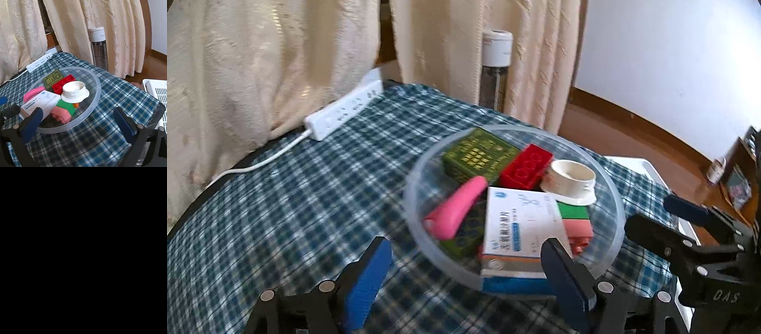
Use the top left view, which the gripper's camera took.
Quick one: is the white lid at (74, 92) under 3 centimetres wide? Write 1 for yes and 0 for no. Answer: 0
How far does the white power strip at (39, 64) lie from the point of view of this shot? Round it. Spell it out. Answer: forty-eight centimetres
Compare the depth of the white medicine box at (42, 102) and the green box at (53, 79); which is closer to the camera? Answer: the white medicine box
